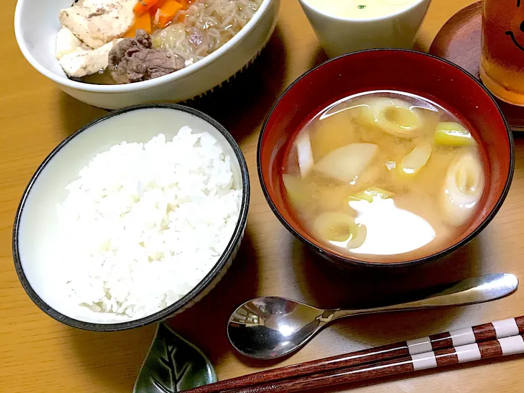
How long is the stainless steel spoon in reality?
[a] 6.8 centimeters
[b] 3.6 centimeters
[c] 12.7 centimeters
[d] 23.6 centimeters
c
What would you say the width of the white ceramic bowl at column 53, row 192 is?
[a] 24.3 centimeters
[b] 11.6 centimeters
b
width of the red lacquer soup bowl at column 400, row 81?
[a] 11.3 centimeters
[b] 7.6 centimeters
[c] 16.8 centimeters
a
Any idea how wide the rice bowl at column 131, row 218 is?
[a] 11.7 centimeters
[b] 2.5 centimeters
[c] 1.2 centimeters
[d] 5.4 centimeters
a
